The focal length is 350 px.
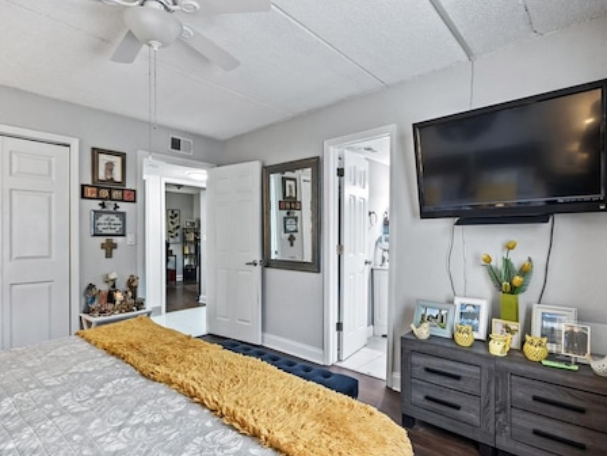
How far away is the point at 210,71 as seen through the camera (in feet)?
8.51

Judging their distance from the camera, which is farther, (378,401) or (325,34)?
(378,401)

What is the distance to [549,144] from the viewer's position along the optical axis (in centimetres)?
186

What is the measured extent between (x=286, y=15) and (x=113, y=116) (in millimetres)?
2397

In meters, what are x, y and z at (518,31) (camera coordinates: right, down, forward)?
(1.30, -1.18, 2.05)

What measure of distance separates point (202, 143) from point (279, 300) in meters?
2.10

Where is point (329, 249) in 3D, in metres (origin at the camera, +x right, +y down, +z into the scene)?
(0.25, 0.20, 3.26)

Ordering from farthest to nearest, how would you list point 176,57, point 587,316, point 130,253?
point 130,253, point 176,57, point 587,316

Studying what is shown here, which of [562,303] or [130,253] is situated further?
[130,253]

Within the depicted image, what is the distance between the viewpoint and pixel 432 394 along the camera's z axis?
83.8 inches

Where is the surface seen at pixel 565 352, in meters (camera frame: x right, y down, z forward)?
(1.41, 0.66, 1.82)

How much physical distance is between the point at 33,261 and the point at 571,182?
3971mm

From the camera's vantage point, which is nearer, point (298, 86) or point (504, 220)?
point (504, 220)

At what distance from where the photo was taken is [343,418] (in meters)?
1.15

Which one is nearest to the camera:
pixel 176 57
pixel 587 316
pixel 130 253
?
pixel 587 316

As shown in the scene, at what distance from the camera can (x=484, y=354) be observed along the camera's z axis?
1942 mm

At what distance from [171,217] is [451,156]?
7.63 meters

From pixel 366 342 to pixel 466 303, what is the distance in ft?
6.08

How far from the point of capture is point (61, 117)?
3.20 m

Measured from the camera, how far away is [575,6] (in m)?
1.80

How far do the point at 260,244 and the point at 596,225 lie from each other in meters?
2.83

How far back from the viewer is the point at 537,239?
2099mm

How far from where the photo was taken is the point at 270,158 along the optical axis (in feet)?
12.5
